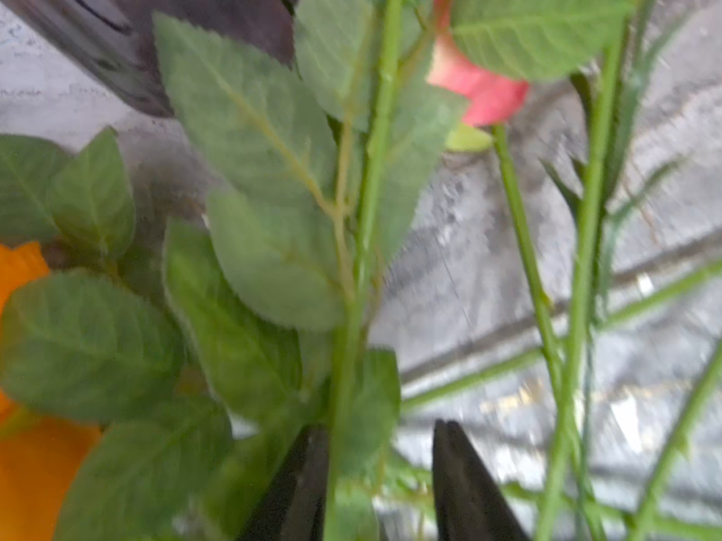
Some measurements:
Q: Suppose a sheet of paper hides the photo's right half. Would most of the leaf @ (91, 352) be hidden?
A: no
Q: Which side of the image has the leaf in it, left or right?
A: left
